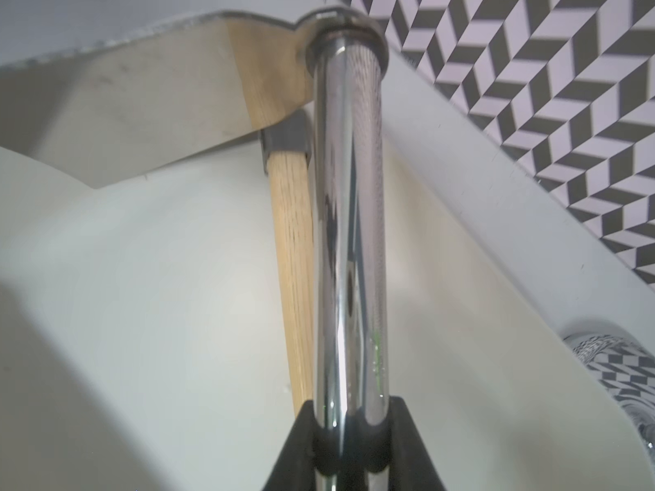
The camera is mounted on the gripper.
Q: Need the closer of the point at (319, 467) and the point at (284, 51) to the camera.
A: point at (319, 467)
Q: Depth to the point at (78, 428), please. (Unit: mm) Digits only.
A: 154
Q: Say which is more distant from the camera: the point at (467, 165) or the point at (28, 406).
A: point at (467, 165)
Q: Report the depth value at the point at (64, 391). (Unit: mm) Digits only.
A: 157
